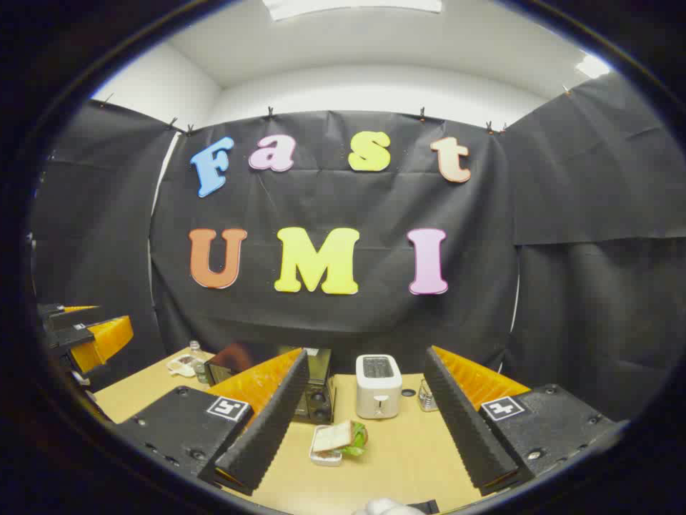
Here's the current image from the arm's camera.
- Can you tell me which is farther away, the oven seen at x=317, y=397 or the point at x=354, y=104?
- the point at x=354, y=104
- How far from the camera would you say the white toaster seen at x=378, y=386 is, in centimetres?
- 50.1 cm
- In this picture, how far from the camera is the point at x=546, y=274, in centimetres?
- 65.3 cm
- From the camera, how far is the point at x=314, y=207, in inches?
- 38.6 in
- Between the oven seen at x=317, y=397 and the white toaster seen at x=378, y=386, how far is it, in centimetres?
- 16.0 cm
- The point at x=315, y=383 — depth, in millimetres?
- 463 mm
